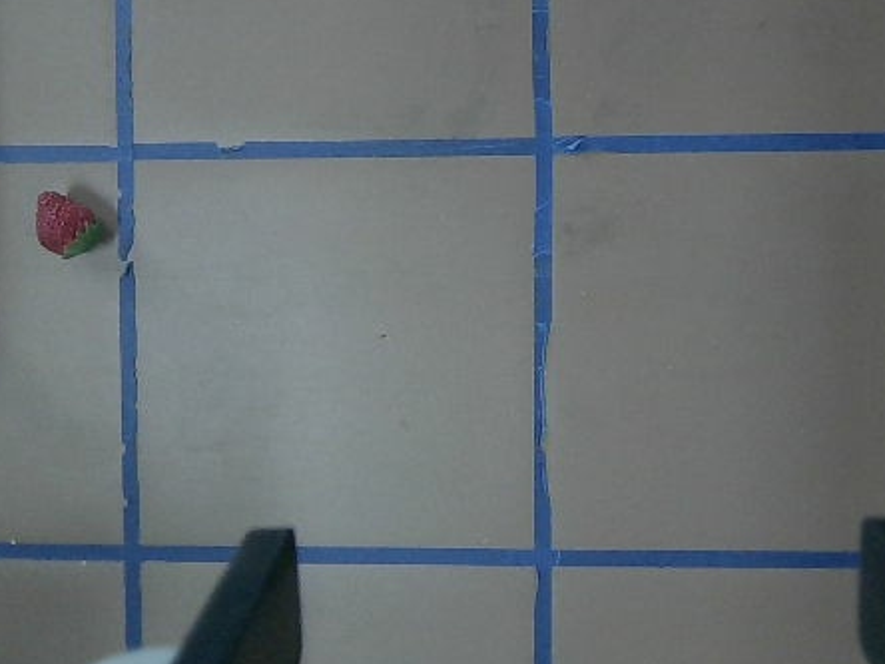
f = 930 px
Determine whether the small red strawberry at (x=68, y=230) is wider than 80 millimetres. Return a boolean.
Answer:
false
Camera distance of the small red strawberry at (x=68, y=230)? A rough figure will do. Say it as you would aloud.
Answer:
five hundred sixteen millimetres
